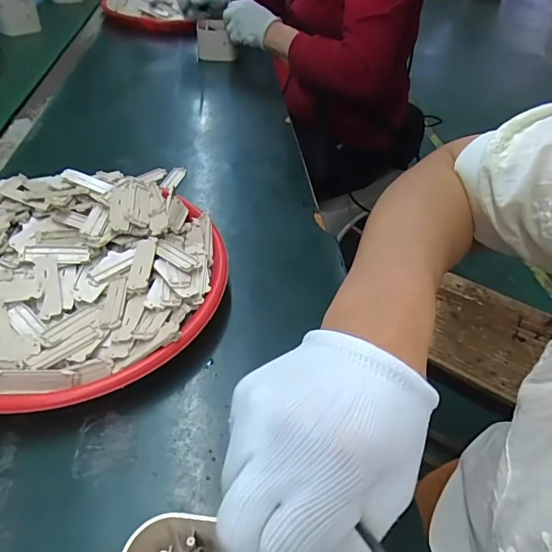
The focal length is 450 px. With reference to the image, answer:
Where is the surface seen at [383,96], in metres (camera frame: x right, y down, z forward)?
(0.246, -0.415, 1.025)

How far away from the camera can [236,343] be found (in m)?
0.41

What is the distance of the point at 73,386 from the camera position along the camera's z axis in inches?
13.00

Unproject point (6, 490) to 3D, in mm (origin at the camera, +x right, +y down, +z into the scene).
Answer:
(-178, 142, 294)

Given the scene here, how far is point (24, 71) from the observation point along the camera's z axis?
0.90 meters

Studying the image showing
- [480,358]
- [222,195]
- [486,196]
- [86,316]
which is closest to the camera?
[486,196]

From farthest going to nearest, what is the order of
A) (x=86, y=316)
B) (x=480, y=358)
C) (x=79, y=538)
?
1. (x=480, y=358)
2. (x=86, y=316)
3. (x=79, y=538)

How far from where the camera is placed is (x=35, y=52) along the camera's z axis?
0.99 meters

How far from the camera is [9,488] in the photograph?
29.5cm

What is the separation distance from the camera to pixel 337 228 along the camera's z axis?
1079 mm

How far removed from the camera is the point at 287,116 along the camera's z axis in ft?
2.48

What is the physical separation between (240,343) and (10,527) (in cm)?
20.9

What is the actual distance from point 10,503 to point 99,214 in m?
0.26

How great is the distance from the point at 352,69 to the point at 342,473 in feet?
2.71

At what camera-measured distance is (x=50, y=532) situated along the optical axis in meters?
0.28

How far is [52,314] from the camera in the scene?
0.37 m

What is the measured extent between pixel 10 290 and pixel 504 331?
702 millimetres

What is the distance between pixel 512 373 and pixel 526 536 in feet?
1.61

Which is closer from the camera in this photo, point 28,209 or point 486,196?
point 486,196

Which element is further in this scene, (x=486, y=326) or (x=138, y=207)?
(x=486, y=326)

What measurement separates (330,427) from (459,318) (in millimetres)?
637

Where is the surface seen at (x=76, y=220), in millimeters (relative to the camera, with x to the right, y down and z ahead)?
(-194, -55, 429)
